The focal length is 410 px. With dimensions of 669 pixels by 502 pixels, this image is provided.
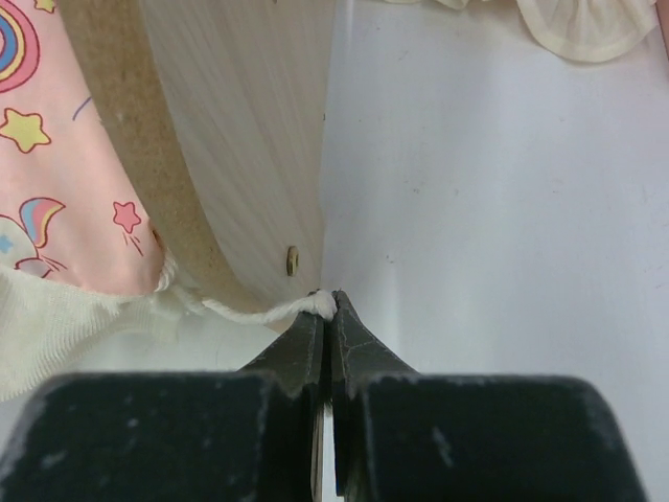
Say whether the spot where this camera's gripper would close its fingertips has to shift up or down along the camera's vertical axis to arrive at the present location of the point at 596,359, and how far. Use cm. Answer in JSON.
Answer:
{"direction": "down", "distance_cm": 4.3}

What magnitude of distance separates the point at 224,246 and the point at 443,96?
0.240 meters

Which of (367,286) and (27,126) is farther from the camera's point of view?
(367,286)

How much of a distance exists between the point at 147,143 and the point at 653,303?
278mm

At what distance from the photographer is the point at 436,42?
0.296 m

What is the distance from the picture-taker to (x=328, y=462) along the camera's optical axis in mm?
96

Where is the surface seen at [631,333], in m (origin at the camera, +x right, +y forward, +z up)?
(0.170, 0.231, -0.046)

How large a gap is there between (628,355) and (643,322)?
2.1cm

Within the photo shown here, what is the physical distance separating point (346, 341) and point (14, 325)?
0.113 m

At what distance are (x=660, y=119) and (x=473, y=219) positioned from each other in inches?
5.70

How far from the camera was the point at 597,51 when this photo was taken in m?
0.274

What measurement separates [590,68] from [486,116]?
0.271 feet

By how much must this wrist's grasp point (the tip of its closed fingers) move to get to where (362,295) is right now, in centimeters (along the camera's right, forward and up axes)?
(1.9, 9.8, -0.9)

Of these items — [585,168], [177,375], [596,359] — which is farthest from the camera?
[585,168]

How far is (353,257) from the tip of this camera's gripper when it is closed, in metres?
0.107

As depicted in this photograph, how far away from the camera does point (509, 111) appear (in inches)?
10.86

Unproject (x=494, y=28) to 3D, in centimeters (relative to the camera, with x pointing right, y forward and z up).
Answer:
(11.8, 29.6, 16.4)

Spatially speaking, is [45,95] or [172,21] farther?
[45,95]

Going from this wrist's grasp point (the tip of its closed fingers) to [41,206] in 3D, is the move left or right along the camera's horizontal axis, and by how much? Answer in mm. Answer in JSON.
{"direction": "left", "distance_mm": 76}

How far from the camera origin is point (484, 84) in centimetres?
28.3

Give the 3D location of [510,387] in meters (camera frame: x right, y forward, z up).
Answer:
(0.015, 0.034, -0.011)

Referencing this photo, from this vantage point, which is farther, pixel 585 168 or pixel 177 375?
pixel 585 168

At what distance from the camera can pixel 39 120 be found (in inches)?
4.19

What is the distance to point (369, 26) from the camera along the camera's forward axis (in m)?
0.304

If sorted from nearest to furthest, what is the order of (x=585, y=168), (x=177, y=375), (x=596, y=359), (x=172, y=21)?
(x=177, y=375), (x=172, y=21), (x=596, y=359), (x=585, y=168)

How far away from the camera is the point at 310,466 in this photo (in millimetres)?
64

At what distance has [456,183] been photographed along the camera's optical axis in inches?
10.39
